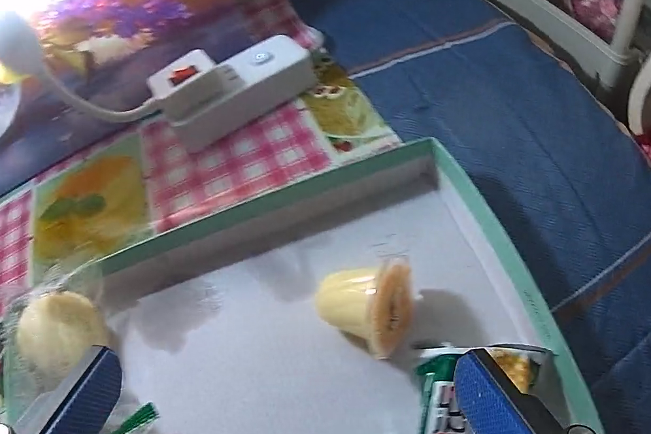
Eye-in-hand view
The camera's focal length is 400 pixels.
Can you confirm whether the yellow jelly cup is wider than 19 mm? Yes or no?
yes

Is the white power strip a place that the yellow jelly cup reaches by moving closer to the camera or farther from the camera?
farther

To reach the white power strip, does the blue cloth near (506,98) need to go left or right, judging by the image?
left

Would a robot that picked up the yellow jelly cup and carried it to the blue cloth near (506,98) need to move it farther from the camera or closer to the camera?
farther

